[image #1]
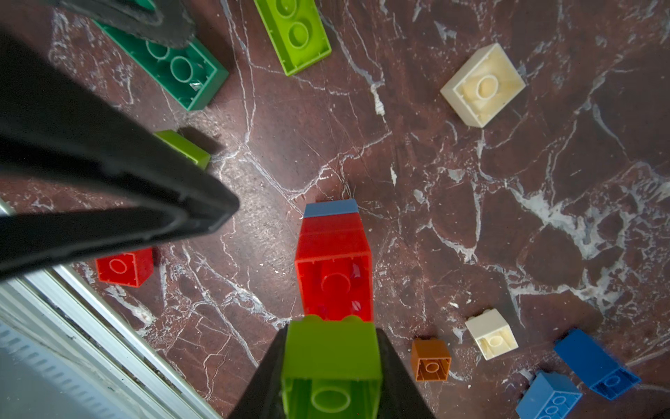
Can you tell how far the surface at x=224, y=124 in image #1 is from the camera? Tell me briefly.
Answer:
173mm from the camera.
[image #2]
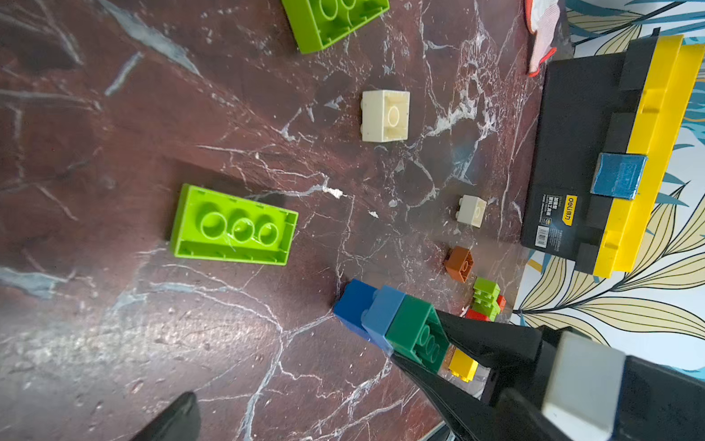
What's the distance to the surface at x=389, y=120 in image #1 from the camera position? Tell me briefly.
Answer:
Roughly 172mm from the viewpoint.
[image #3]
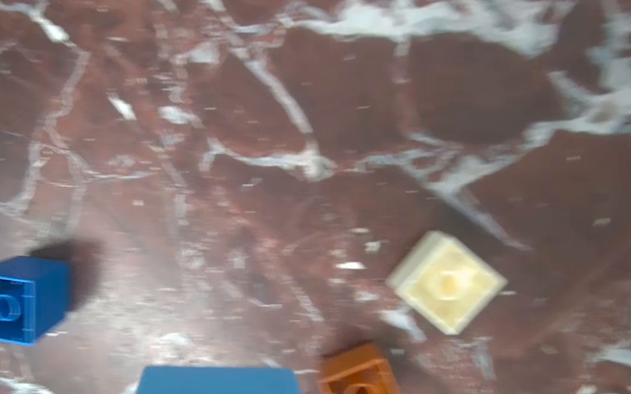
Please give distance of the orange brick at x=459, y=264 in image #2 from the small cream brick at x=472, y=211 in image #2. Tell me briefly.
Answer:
Close to 62mm.
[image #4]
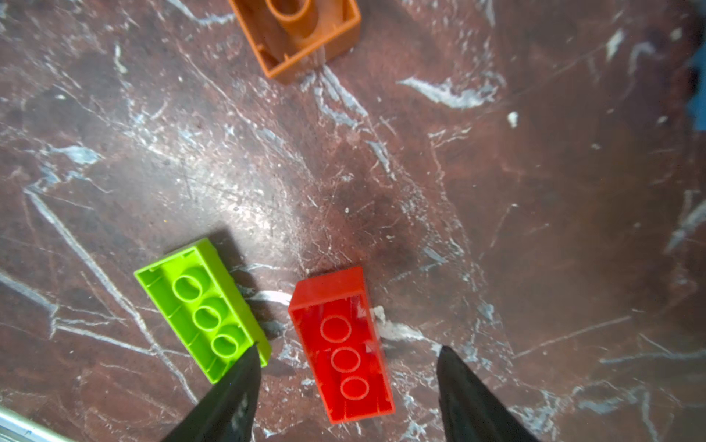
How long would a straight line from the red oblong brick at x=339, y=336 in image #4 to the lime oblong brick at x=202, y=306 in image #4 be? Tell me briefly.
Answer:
Best guess: 65mm.
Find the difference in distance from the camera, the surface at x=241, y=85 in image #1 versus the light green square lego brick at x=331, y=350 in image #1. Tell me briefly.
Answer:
Roughly 87mm.
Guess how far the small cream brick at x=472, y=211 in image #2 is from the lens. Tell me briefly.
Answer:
Somewhere near 370mm.
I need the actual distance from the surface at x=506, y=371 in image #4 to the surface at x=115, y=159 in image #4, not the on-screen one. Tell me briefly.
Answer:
219mm
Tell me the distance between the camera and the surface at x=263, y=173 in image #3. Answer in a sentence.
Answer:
The camera is 215mm from the surface at x=263, y=173 in image #3.
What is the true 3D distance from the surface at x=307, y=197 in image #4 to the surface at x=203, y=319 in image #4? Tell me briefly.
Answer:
Best guess: 75mm.
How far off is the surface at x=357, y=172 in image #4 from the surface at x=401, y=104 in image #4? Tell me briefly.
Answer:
Somewhere around 30mm.
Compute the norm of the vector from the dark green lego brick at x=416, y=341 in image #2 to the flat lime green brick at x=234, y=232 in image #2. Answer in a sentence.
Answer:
My estimate is 128mm.
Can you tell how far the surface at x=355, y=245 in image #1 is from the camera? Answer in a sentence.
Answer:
It's roughly 100mm from the lens.
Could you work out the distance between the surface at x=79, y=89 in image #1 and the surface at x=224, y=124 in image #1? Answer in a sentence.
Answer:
I'd say 152mm.
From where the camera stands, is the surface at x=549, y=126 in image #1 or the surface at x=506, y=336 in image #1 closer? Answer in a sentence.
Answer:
The surface at x=549, y=126 in image #1 is closer.
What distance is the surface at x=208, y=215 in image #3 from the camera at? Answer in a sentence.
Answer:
It's roughly 213mm from the lens.
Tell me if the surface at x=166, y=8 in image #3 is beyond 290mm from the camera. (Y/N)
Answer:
N
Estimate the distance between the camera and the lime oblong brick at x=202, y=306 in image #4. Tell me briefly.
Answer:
Roughly 114mm from the viewpoint.
